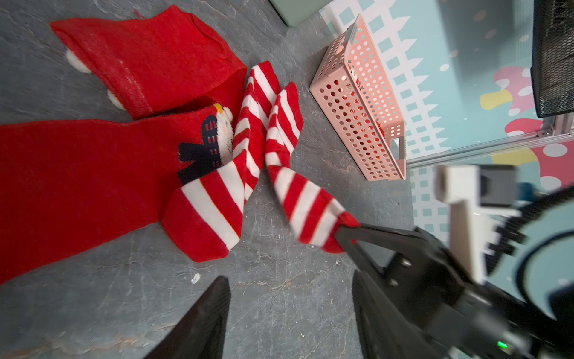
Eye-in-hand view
1. Along the gripper frame's vertical axis, how far is the pink basket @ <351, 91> from where the gripper points? Use mm.
52 mm up
2. How long is a straight line from the fingertips to the wide-striped sock @ <315, 213>? Use mm.
130 mm
3. can u tell if the pink basket is left or right of gripper
right
4. Going 200 mm along the direction the fingers point: short of the pink basket still? (Y/N)
Y
